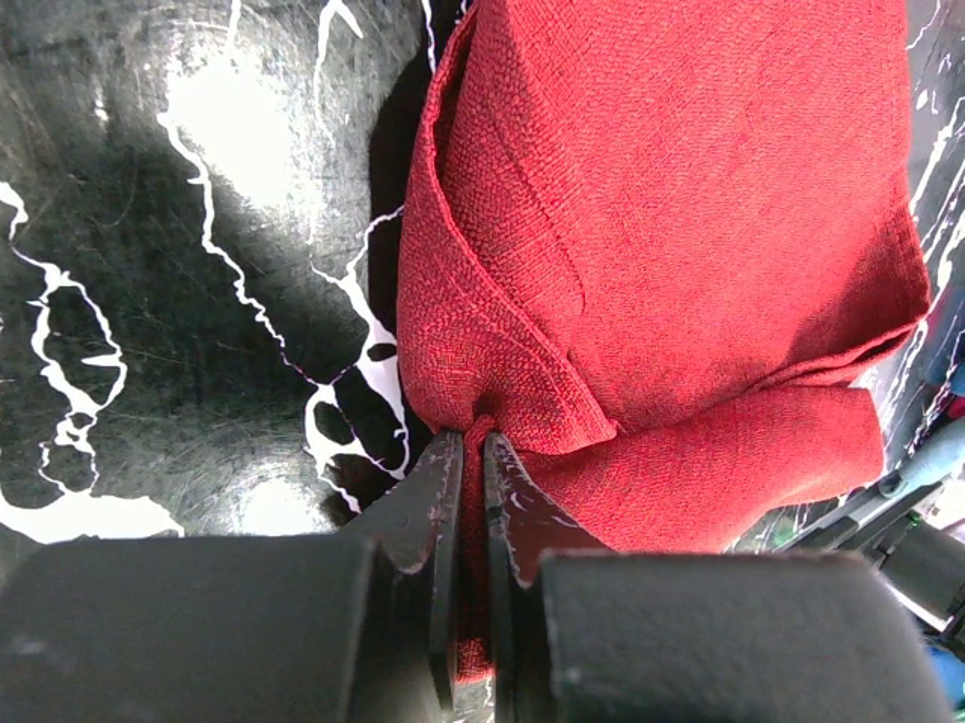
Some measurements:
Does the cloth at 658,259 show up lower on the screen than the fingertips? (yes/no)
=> no
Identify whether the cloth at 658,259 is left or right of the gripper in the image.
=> right
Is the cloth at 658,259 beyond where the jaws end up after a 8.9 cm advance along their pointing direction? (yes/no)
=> no
